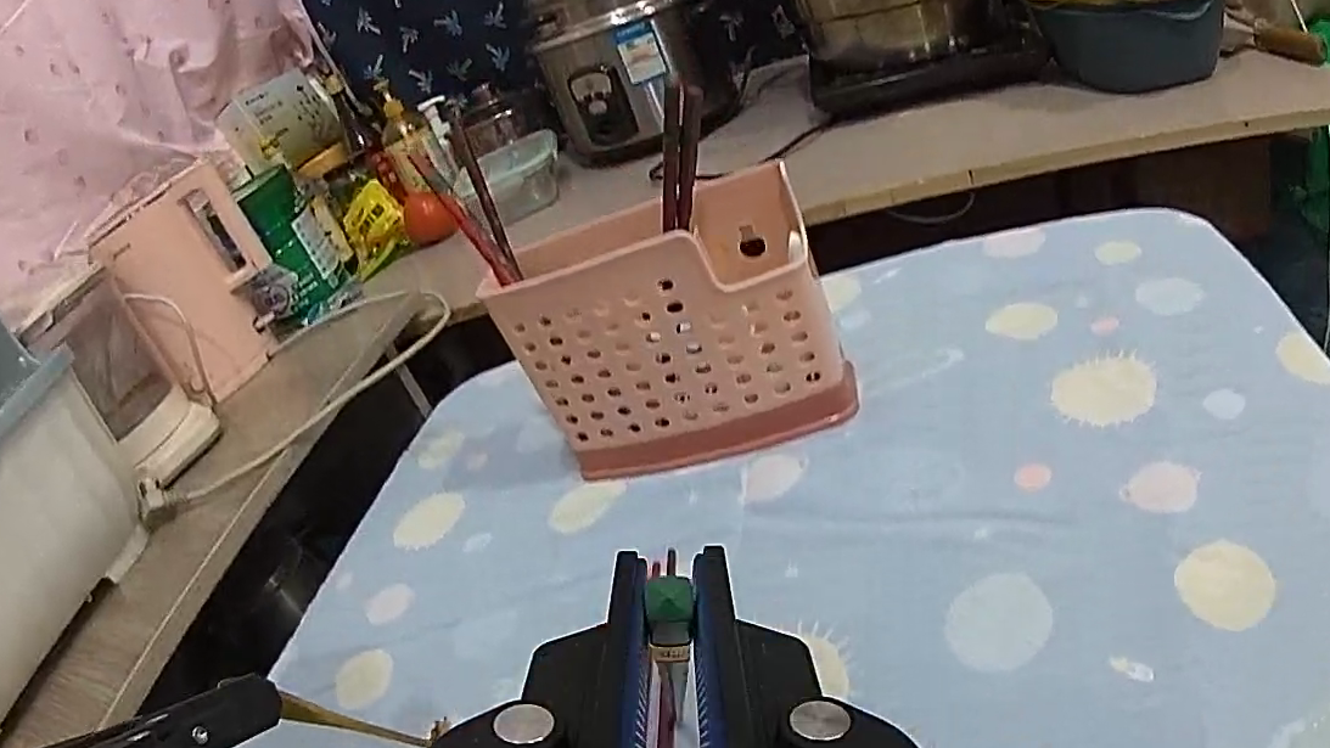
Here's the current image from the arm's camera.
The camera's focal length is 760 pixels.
How wide does the pink basket measure?

180mm

